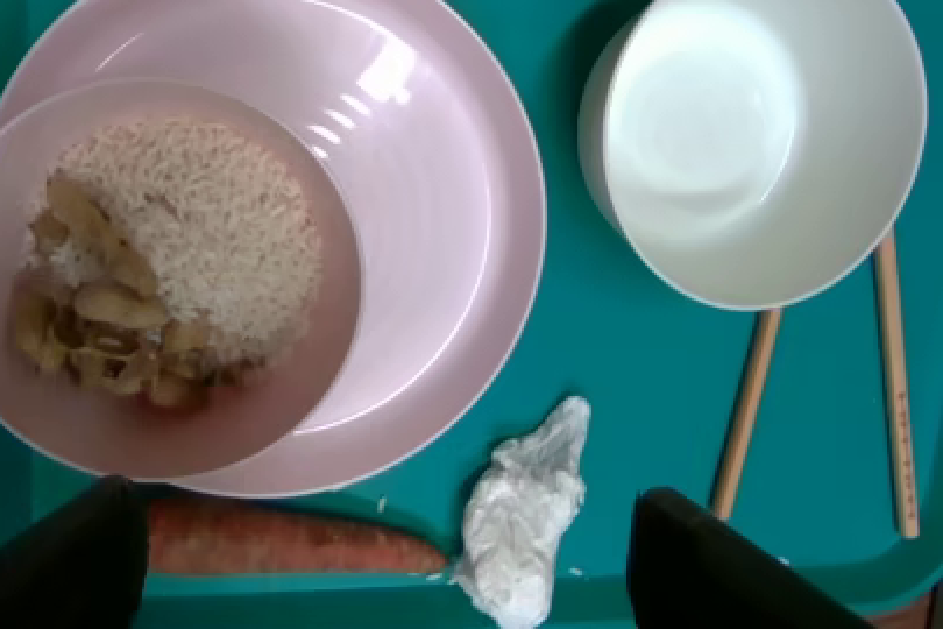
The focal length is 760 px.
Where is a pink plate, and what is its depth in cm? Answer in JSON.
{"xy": [278, 22], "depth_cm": 25.2}
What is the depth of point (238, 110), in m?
0.239
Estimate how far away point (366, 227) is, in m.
0.272
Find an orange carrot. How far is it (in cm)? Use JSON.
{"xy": [215, 536], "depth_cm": 26.1}
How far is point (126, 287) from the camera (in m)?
0.234
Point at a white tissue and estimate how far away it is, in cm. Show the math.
Pixel: (532, 488)
Endpoints: (490, 617), (550, 416)
Size in the image = √((550 - 490)² + (617 - 416)²) = 210 px
Actual size ≈ 7.9 cm
Depth = focal length × actual size / size in the image = 760 × 7.9 / 210 = 28.6 cm
